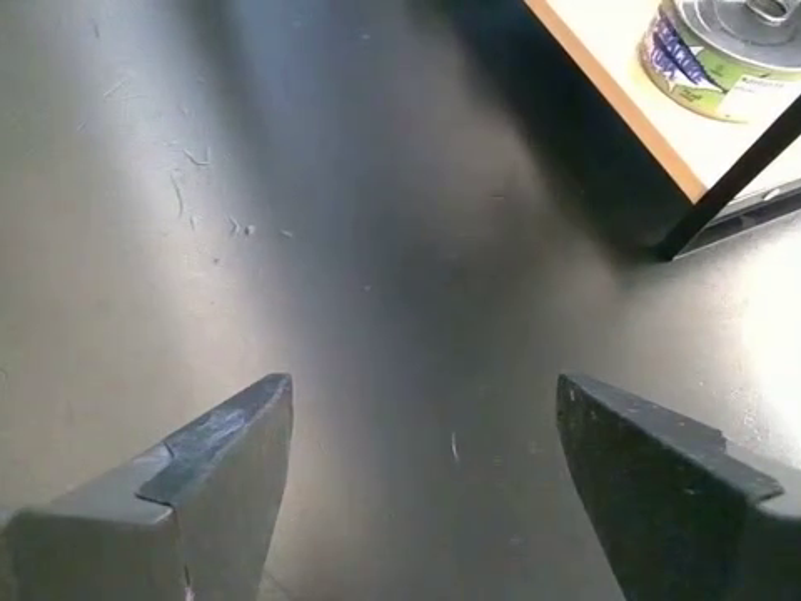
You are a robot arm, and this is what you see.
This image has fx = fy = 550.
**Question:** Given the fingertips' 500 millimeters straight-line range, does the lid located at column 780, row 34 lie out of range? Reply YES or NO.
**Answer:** NO.

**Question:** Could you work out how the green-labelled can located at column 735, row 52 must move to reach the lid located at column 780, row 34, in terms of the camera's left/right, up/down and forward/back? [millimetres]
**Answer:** 28 millimeters right, 14 millimeters up, 11 millimeters forward.

